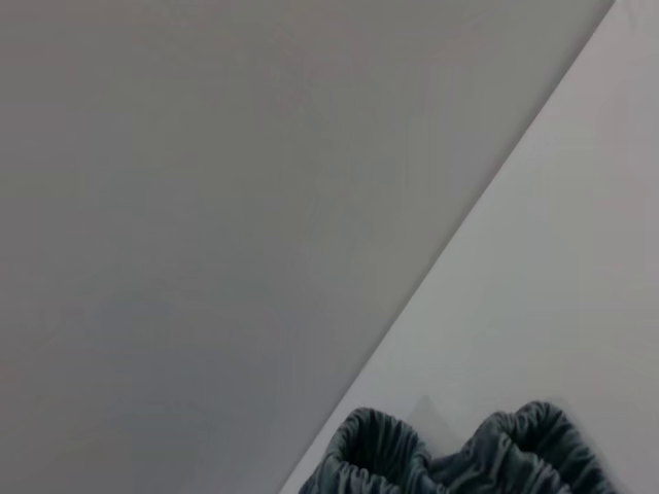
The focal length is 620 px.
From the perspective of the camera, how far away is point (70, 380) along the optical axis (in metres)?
0.309

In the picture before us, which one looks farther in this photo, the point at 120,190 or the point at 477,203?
the point at 477,203

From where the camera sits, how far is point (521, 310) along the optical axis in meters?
0.279

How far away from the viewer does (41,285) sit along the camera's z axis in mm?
285

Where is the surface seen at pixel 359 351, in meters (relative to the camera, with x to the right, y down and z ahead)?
(0.013, 0.060, 0.361)

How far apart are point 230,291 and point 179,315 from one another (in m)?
0.027

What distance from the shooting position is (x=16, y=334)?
0.291 meters

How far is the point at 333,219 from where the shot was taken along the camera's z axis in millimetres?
320

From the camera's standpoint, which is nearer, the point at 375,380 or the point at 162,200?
the point at 162,200

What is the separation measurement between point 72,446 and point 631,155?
11.85 inches

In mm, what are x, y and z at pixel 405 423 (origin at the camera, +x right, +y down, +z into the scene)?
(31, 80, 285)

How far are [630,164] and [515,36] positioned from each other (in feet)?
0.301

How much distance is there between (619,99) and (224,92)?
6.94 inches

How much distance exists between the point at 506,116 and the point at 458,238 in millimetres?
68

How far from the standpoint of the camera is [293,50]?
0.908ft

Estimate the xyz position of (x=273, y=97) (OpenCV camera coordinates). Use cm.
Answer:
(-2.9, -6.8, 28.2)

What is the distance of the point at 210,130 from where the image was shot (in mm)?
279

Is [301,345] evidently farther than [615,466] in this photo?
Yes

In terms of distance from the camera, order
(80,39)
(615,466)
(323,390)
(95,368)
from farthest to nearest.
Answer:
1. (323,390)
2. (95,368)
3. (80,39)
4. (615,466)

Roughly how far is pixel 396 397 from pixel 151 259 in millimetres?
144

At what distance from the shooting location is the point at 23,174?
0.861ft

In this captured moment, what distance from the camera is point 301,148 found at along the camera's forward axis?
0.976 ft

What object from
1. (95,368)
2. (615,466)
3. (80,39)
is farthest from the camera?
(95,368)
